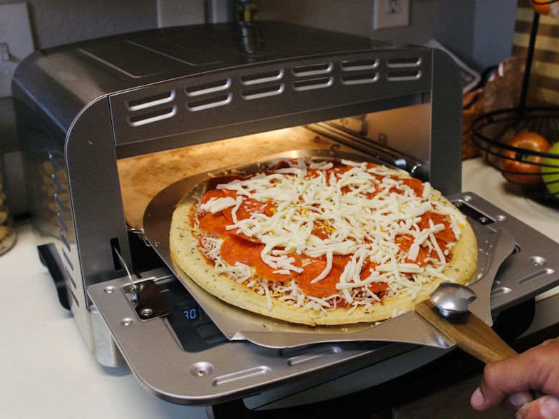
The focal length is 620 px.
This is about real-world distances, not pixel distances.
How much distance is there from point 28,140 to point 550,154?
0.76 meters

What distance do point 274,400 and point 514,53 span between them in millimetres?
935

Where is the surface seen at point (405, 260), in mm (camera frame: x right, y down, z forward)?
(134, 54, 658)

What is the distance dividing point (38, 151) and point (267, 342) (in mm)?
432

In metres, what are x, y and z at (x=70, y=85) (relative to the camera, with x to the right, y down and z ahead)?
(-0.24, -0.14, 0.70)

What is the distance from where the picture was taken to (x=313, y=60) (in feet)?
2.38

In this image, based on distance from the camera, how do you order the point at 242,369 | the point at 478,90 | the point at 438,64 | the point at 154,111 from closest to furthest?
the point at 242,369, the point at 154,111, the point at 438,64, the point at 478,90

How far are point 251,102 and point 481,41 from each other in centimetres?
93

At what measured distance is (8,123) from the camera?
1.05m

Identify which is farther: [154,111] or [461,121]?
[461,121]

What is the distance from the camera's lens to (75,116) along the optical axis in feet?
2.07

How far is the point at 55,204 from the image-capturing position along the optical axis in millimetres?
745

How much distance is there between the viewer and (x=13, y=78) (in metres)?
0.88

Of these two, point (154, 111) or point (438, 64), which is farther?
point (438, 64)

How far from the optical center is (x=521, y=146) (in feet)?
3.53

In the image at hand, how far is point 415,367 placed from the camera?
2.27 ft

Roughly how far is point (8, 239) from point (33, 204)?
9cm

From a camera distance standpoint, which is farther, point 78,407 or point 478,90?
point 478,90

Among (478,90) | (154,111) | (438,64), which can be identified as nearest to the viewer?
(154,111)

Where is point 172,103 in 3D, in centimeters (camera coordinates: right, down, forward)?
(-11, -11, 66)

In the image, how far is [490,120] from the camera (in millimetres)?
1156

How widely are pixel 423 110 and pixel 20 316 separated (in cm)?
61

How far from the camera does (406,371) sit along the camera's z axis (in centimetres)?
69
